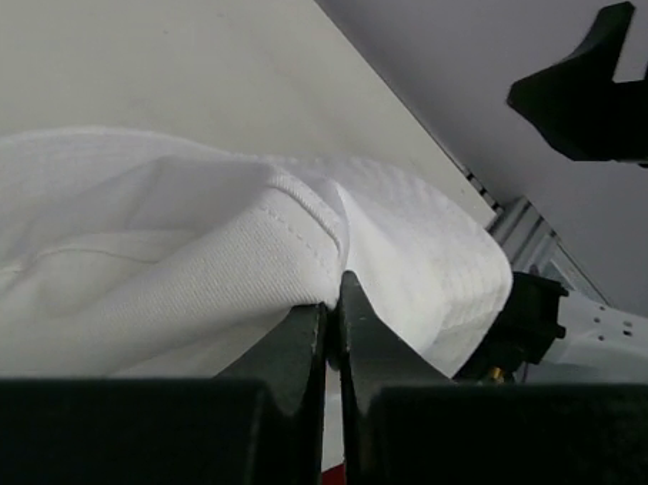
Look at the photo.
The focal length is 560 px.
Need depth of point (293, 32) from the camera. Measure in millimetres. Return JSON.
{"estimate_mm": 750}
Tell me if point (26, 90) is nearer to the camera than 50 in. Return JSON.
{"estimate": true}
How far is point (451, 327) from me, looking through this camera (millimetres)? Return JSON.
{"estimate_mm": 219}
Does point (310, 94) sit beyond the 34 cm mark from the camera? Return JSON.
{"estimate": true}
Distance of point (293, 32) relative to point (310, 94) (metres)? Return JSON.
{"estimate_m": 0.104}
